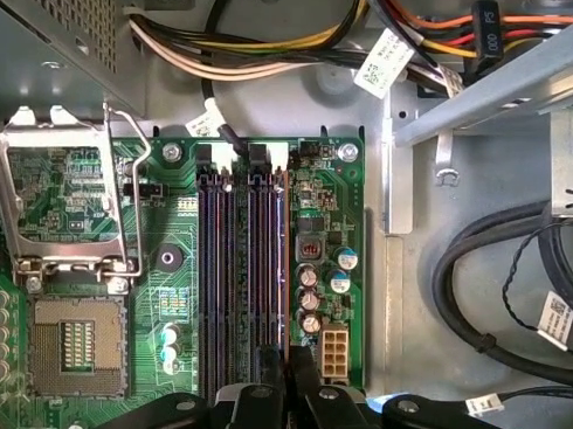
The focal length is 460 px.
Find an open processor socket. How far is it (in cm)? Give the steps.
Position in the image: (78, 340)
Edge pixels: (77, 298), (77, 394)
Apparent size = 394 − 298 = 96 px
True size ≈ 4.0 cm
Distance from the camera = focal length × true size / apparent size = 460 × 4.0 / 96 = 19.2 cm
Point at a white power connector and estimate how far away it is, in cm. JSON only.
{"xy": [333, 350], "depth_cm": 18.0}
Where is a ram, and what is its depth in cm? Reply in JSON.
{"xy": [284, 270], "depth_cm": 18.2}
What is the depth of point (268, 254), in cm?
18.2
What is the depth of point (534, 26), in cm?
17.1
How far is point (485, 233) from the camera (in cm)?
19.3
